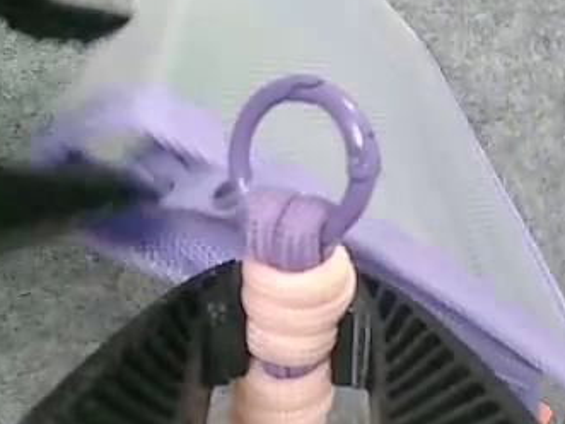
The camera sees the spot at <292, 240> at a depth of 11.4 cm.
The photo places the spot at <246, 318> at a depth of 11.9 cm.
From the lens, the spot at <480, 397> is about 9.9 cm away.
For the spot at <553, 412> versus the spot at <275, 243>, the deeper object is the spot at <553, 412>.
